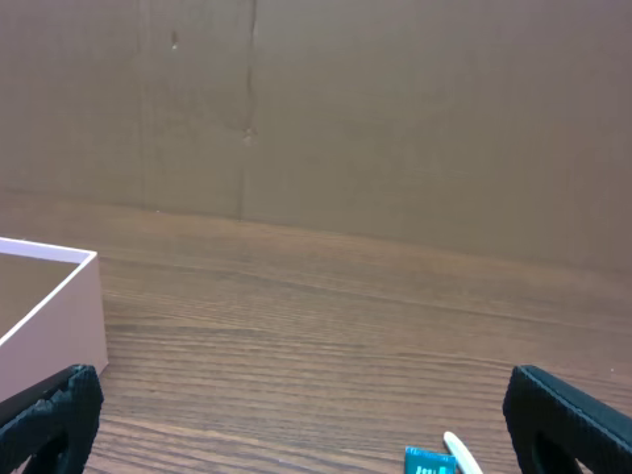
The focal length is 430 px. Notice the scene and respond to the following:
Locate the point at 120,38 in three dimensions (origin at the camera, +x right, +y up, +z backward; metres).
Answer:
(-0.248, 0.252, -0.527)

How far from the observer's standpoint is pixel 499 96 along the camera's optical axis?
0.555 meters

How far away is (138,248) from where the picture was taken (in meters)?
0.520

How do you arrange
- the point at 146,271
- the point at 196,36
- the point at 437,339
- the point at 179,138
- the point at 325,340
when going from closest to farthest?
the point at 325,340 < the point at 437,339 < the point at 146,271 < the point at 196,36 < the point at 179,138

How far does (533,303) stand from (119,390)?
1.548ft

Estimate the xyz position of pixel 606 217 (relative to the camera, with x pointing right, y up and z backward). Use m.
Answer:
(0.416, 0.027, -0.627)

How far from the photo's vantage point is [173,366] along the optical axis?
350mm

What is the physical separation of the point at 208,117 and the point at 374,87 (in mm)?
224

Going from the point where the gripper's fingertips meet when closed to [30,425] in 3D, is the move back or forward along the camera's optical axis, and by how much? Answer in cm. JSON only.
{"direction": "back", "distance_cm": 2.3}

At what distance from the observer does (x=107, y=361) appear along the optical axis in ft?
1.115

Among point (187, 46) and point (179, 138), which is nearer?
point (187, 46)

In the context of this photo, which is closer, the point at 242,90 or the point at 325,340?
the point at 325,340

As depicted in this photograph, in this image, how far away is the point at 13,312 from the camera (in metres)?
0.322

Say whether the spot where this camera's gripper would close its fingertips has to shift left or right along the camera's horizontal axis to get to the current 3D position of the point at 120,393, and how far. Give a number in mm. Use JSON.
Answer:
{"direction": "left", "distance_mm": 144}

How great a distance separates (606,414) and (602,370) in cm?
44.3

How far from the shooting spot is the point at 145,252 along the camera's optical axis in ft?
1.681

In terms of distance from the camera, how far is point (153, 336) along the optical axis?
1.245 ft

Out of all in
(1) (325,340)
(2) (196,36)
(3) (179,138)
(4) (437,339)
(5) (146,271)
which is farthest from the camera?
(3) (179,138)

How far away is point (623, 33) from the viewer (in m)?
0.521

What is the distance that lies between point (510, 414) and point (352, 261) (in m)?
0.472

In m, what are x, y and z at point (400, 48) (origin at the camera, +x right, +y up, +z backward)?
(0.105, 0.234, -0.531)

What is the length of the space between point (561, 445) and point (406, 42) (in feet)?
1.751

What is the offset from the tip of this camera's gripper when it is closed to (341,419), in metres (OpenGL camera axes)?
(0.024, -0.105, -0.233)

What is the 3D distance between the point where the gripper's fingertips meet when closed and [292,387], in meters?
0.271

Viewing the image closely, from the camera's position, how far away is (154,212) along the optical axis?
24.42 inches

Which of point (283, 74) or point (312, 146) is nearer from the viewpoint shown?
point (283, 74)

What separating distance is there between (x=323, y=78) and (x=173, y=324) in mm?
354
